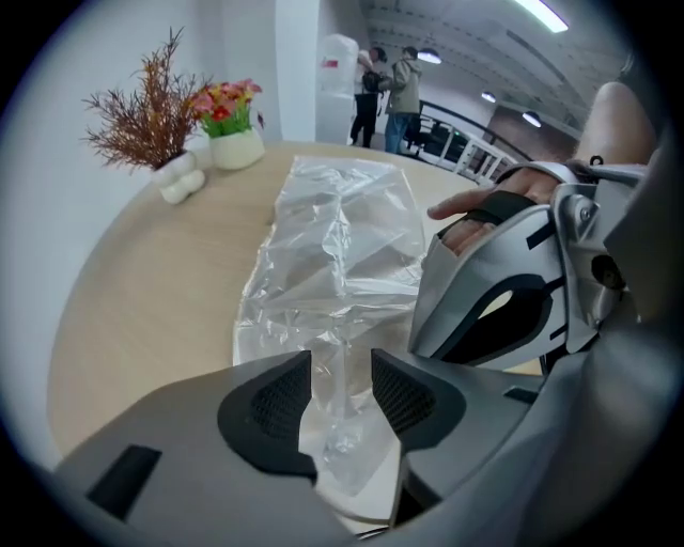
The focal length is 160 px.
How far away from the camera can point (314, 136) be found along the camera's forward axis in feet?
3.447

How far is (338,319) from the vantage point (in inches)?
5.66

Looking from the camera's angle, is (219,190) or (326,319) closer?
(326,319)

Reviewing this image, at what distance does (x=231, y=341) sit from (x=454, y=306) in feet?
0.552

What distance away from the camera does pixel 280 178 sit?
266mm

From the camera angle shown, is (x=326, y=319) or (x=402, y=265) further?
(x=402, y=265)

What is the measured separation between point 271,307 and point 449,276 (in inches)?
5.61

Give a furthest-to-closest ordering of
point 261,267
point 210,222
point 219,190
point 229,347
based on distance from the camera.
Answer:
point 219,190 → point 210,222 → point 261,267 → point 229,347

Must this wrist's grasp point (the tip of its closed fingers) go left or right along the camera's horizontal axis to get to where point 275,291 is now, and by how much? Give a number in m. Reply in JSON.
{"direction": "left", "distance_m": 0.069}

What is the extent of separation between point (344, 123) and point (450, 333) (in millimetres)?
1510

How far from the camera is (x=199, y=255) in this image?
6.64 inches

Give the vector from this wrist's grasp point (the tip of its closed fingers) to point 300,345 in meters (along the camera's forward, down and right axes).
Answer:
(0.020, 0.011, -0.039)

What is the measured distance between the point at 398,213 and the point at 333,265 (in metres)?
0.141

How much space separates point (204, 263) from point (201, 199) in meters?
0.166

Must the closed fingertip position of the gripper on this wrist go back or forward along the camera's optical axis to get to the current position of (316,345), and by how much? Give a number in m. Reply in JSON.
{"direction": "forward", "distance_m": 0.021}

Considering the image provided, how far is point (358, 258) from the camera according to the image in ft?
0.597

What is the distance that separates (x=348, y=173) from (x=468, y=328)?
1.048 feet

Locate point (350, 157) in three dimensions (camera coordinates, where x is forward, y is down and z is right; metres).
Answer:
(0.340, -0.274, 0.032)

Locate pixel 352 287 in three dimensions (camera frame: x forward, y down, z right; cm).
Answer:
(16.2, 1.7, 1.6)

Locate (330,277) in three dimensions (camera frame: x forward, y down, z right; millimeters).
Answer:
(167, 6, -6)

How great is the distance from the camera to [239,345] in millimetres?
124

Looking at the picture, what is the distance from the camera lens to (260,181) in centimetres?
26.1

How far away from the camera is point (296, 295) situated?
15.3cm

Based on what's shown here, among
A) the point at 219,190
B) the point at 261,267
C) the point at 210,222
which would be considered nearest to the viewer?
the point at 261,267

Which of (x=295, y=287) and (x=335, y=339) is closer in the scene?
(x=335, y=339)

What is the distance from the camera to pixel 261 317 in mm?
139

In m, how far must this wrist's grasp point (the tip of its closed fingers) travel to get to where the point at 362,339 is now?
0.031
